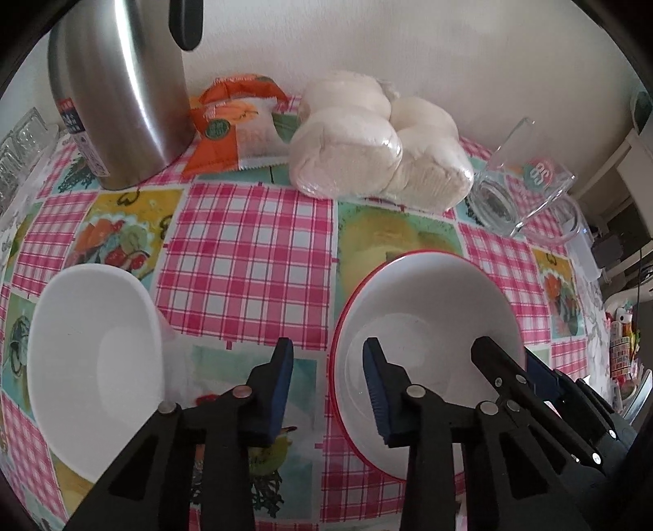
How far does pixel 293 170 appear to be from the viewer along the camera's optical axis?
16.4cm

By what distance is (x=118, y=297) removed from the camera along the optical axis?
0.324ft

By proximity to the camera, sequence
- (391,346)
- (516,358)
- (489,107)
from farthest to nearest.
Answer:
(489,107) → (391,346) → (516,358)

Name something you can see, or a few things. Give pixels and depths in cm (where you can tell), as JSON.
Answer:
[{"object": "counter", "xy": [253, 245], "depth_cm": 17.0}, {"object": "red-rimmed bowl", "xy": [429, 286], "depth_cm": 13.6}, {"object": "white bowl", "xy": [90, 327]}]

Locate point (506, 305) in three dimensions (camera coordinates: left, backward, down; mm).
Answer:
(-103, -115, 14)

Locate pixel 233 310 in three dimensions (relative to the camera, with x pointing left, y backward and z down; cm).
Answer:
(5.9, -15.2, 1.9)

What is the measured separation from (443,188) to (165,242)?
0.714ft

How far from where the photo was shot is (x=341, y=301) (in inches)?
6.54

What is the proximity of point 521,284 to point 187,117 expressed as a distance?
380 mm

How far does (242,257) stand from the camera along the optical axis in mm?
166

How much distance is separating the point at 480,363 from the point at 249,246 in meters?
0.169

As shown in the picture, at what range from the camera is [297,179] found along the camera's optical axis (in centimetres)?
16.9

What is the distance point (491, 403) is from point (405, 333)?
0.092 m

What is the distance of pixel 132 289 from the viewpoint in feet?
0.287

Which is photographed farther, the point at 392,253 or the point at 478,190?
the point at 478,190

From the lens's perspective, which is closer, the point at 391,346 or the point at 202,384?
the point at 202,384

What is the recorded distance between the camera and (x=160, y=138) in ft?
0.533

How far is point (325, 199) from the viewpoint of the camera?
19.1 centimetres
